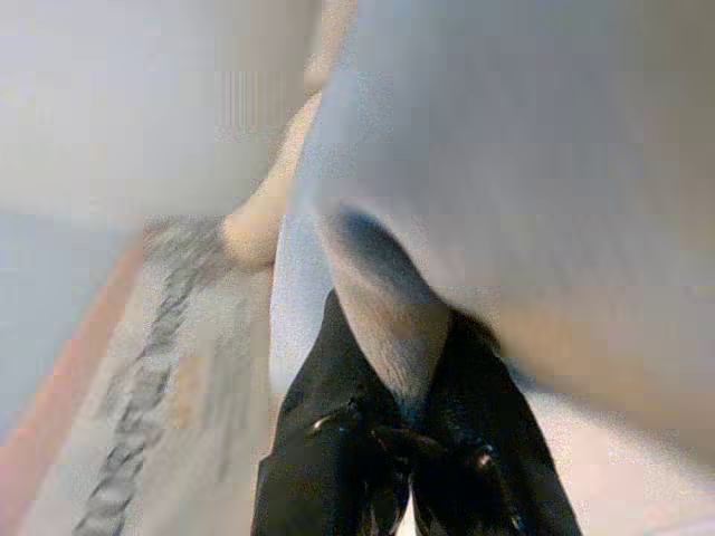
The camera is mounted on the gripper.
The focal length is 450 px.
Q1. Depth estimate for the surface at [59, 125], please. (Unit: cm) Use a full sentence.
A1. Seen from the camera, the surface at [59, 125] lies at a depth of 81.0 cm.

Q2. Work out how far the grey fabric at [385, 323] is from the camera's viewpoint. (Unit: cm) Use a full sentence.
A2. The grey fabric at [385, 323] has a depth from the camera of 6.2 cm.

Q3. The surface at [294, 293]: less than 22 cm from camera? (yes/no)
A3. yes

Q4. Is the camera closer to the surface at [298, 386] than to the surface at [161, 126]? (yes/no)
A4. yes

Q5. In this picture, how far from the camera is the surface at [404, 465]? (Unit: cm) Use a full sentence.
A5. The surface at [404, 465] sits 6.1 cm from the camera.

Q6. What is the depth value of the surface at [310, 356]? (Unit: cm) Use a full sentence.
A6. The distance from the camera to the surface at [310, 356] is 6.4 cm.

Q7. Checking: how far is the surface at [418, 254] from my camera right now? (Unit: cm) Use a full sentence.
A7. From the viewpoint of this photo, the surface at [418, 254] is 6.5 cm away.

